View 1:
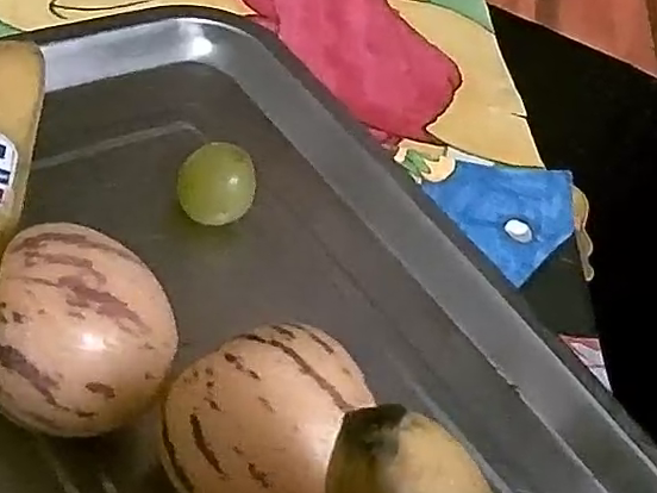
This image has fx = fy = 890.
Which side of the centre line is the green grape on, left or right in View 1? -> left
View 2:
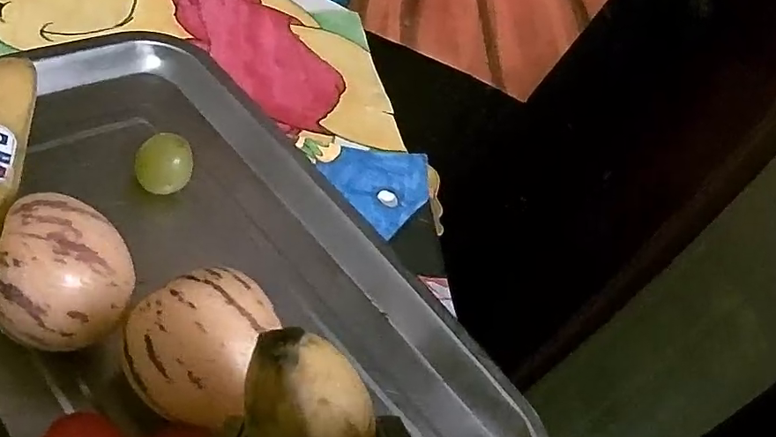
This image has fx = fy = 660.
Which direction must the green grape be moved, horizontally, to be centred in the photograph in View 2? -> right
